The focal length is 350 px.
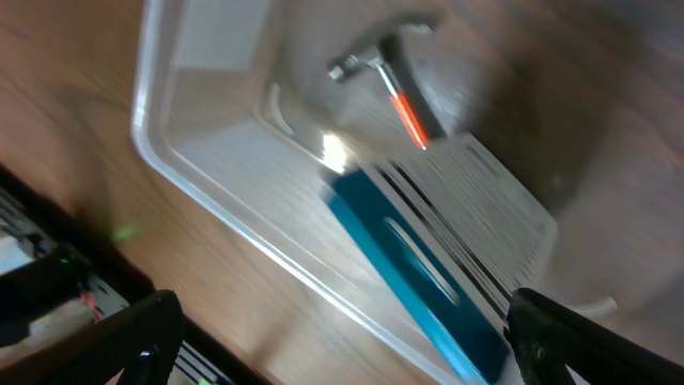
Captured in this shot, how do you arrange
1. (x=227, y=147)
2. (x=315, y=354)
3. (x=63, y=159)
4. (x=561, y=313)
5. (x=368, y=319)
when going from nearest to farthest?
(x=561, y=313) → (x=368, y=319) → (x=227, y=147) → (x=315, y=354) → (x=63, y=159)

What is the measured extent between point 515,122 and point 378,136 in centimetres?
8.6

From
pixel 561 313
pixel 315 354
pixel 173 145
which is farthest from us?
pixel 315 354

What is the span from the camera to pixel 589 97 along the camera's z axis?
190 millimetres

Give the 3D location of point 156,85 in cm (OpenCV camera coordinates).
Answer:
(-9.9, -5.7, 18.6)

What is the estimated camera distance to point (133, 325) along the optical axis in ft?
0.243

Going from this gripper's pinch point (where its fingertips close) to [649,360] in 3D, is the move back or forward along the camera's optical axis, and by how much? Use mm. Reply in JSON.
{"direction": "back", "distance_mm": 37}

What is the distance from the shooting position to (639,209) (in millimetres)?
197

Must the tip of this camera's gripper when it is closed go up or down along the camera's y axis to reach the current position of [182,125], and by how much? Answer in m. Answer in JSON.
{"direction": "up", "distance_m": 0.076}

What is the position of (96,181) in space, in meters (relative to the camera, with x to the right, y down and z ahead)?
(-0.275, -0.011, 0.391)

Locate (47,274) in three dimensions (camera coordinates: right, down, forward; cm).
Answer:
(-33.2, 9.5, 39.2)

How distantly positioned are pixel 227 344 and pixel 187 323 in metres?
0.057

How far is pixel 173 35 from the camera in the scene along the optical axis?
17.8 centimetres

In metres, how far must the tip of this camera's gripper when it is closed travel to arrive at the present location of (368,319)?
0.090

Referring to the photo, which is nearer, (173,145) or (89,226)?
(173,145)

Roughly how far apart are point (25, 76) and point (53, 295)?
0.247 metres

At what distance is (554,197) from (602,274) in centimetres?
5.8

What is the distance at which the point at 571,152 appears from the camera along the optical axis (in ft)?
0.661

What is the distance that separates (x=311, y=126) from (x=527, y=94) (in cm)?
14.4

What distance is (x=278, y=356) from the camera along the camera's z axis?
0.365 meters

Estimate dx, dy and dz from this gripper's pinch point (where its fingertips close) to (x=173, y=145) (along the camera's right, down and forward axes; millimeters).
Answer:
(-100, -62, 115)

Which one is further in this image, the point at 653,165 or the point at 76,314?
the point at 76,314

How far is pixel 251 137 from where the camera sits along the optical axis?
0.287m

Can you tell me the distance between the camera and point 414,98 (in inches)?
8.92

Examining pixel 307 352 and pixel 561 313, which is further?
pixel 307 352

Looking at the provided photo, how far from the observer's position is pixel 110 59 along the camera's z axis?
321mm

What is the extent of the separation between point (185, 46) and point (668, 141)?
26.4 centimetres
